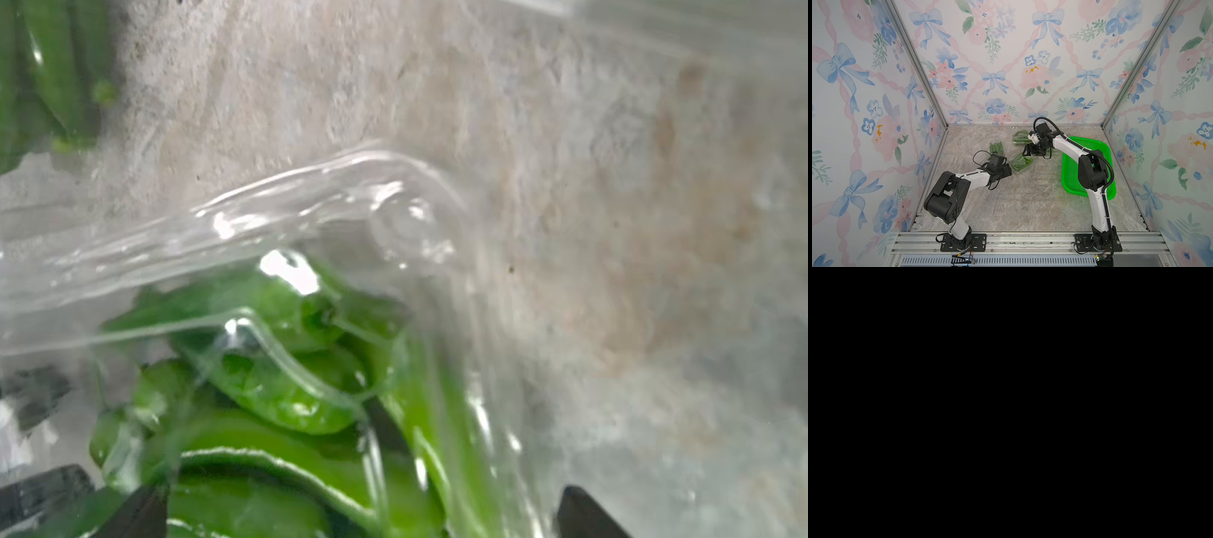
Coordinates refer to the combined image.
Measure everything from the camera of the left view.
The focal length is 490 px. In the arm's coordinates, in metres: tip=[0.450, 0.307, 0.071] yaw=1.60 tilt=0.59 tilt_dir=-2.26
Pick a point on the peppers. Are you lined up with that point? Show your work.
Peppers: pixel (277, 460)
Where the gripper would land: (435, 433)
Error right in the image ≈ -0.038 m
Error up in the image ≈ -0.008 m
Image right, in the arm's axes = (cos(yaw), sin(yaw)) = (cos(1.60), sin(1.60)) = (-0.029, 1.000)
Image up, in the arm's axes = (-sin(yaw), cos(yaw)) = (-1.000, -0.029)
Move = error right × image right + error up × image up = -0.038 × (-0.029, 1.000) + (-0.008) × (-1.000, -0.029) = (0.009, -0.038) m
New position = tip + move = (0.450, 0.307) + (0.009, -0.038) = (0.459, 0.269) m
Length of the move = √(0.009² + (-0.038)²) = 0.039 m
Lined up (within 0.02 m)? 0.039 ≥ 0.02, so no
